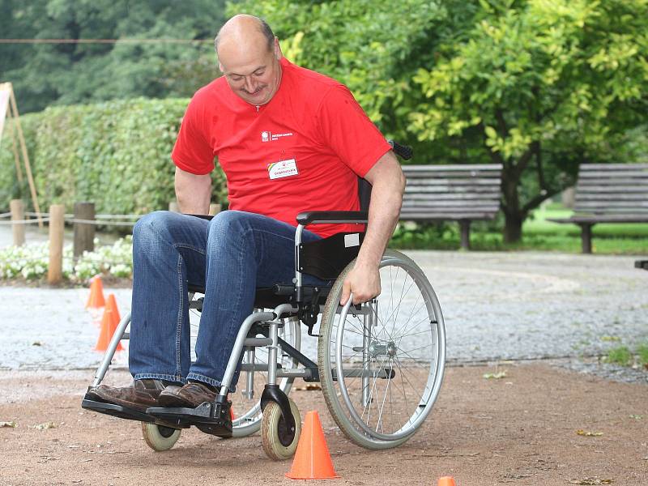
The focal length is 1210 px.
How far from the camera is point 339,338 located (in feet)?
12.7

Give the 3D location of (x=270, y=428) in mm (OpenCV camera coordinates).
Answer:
(-171, 591, 3844)

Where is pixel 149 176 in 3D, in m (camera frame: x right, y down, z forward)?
(-2.28, -0.86, 15.84)

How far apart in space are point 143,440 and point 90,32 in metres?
32.0

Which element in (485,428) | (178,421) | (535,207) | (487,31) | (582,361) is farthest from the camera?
(535,207)

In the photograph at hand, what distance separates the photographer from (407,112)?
51.4ft

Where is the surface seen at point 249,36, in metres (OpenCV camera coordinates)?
(-0.25, -0.69, 4.01)

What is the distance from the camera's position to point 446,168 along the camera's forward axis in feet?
53.5

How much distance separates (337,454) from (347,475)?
1.22 feet

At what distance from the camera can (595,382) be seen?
5.73m

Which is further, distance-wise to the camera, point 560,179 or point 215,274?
point 560,179

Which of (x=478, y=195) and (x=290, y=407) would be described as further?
(x=478, y=195)

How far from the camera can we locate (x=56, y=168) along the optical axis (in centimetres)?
2019

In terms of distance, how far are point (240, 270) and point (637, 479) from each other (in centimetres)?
137

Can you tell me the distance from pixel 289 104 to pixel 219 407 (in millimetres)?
1124

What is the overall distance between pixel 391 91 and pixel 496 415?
10726 millimetres

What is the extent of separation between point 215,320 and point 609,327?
4619 millimetres

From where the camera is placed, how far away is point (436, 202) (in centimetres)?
1606

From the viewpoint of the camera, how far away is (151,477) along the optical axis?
12.0ft

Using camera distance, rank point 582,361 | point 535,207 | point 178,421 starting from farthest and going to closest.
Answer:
point 535,207 > point 582,361 > point 178,421

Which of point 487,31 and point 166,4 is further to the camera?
point 166,4

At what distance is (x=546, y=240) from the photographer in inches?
725

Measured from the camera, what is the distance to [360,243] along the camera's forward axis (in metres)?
4.22
